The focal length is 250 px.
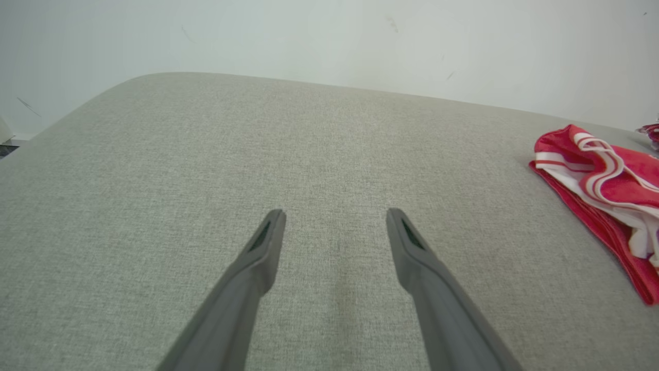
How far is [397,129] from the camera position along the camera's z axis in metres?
0.29

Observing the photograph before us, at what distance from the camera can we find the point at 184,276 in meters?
0.14

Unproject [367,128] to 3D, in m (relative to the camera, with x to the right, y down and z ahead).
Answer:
(0.044, -0.054, 0.281)

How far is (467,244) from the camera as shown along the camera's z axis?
17.9cm

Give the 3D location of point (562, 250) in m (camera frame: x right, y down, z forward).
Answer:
(0.180, 0.056, 0.186)

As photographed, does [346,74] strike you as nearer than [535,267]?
No

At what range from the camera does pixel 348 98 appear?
1.155 feet

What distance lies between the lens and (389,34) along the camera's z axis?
527mm

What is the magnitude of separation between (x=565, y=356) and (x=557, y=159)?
0.595 ft

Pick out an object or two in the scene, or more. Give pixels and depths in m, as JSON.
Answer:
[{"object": "jersey", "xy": [603, 191], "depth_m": 0.198}]

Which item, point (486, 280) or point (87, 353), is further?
point (486, 280)

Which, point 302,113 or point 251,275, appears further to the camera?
point 302,113

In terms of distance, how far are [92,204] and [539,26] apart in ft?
2.56

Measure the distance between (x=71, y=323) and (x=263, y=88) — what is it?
0.31 m

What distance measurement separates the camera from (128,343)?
11.8 cm

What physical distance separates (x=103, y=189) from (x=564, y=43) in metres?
0.83

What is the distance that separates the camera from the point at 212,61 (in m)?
0.57

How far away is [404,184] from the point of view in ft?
0.71
